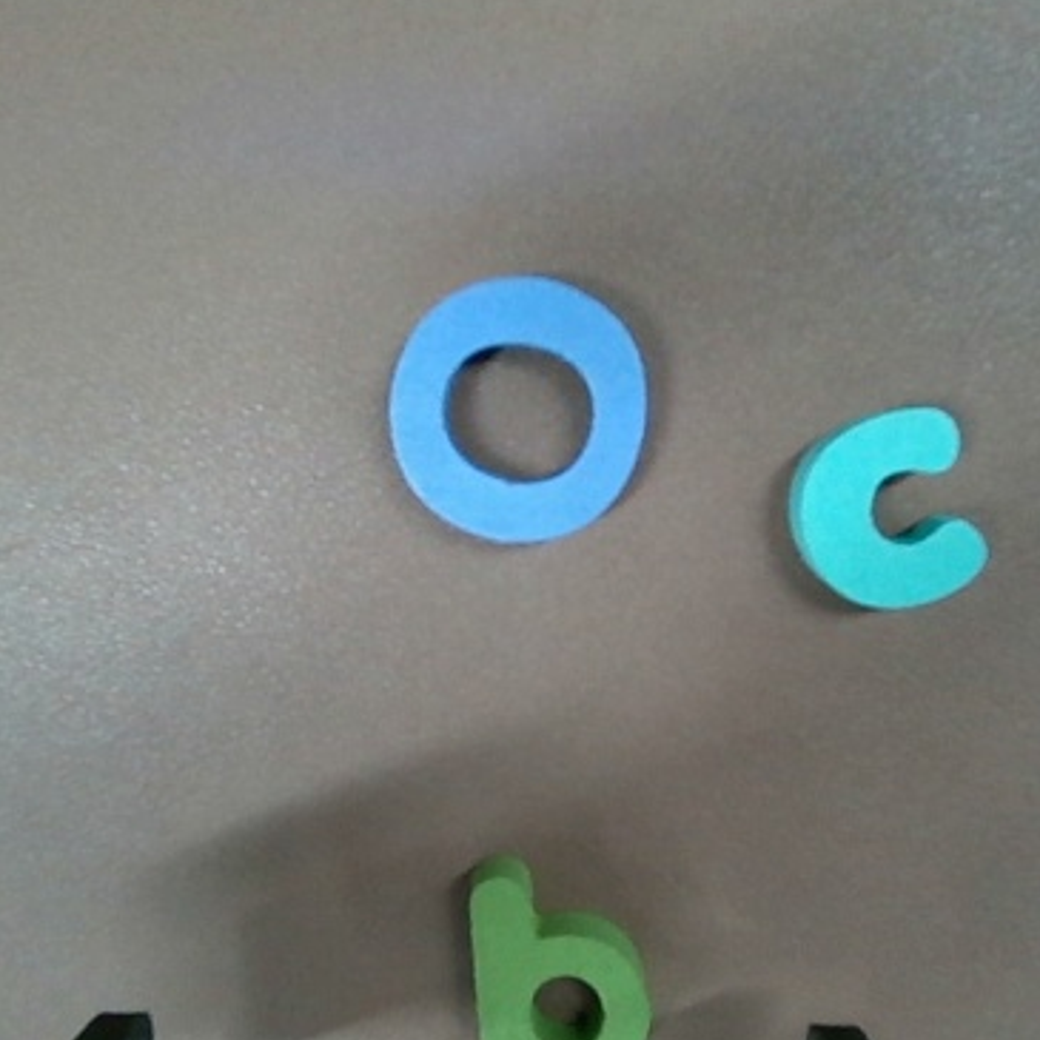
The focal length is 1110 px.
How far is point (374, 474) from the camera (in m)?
0.148
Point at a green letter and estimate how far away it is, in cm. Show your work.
Pixel: (525, 947)
Edges: (477, 976), (639, 961)
Apparent size = √((639 − 477)² + (976 − 961)²) = 163 px
Physical size ≈ 2.3 cm
Distance from the camera = focal length × physical size ÷ apparent size = 1110 × 2.3 ÷ 163 = 15.7 cm
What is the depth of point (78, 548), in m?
0.152
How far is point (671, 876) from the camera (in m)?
0.159
